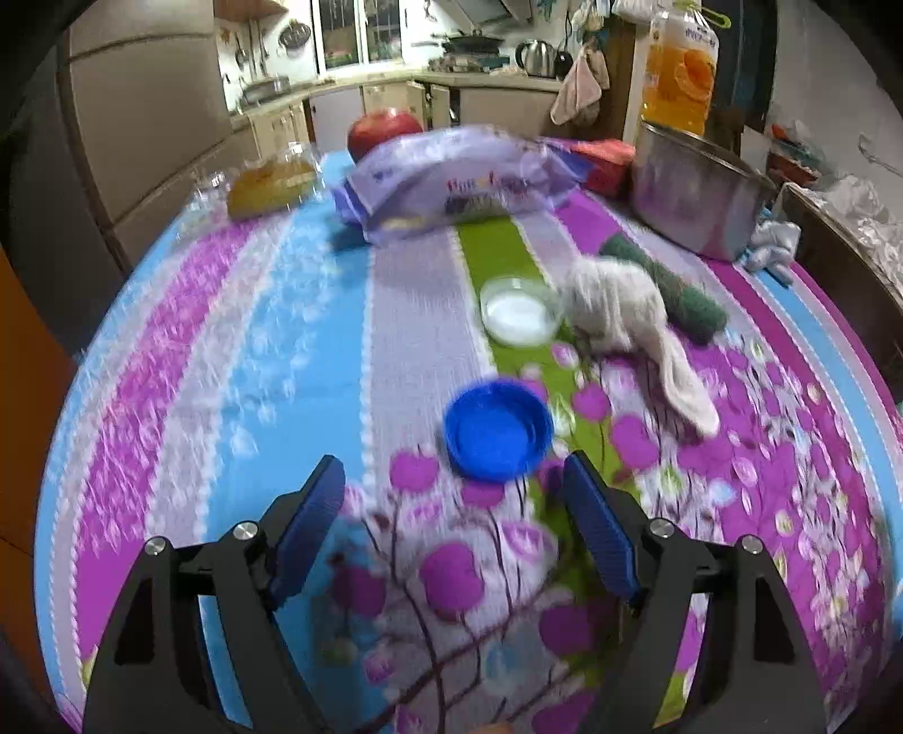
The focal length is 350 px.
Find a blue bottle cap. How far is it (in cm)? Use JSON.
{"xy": [498, 431], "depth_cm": 13.0}
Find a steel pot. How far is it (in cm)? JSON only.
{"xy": [695, 192], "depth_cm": 19.4}
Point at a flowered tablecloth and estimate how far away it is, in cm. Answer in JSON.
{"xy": [283, 362], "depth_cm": 15.8}
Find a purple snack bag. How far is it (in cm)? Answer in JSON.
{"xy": [457, 181], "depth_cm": 20.1}
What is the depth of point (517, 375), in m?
0.15
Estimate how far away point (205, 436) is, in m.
0.13
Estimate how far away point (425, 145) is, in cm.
21.3
